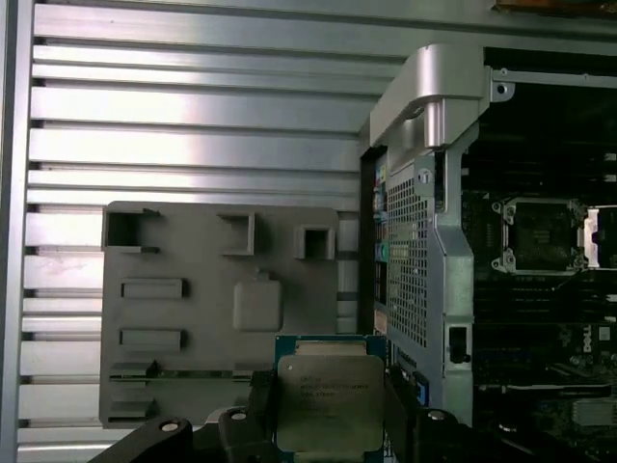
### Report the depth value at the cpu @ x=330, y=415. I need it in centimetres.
approximately 15.0 cm

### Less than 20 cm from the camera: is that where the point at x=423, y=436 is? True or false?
true

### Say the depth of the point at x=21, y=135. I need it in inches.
approximately 14.0 in

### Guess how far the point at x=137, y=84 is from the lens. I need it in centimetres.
approximately 36.7 cm

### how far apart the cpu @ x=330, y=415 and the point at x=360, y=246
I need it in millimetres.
approximately 225 mm

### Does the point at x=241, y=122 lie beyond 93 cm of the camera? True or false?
false

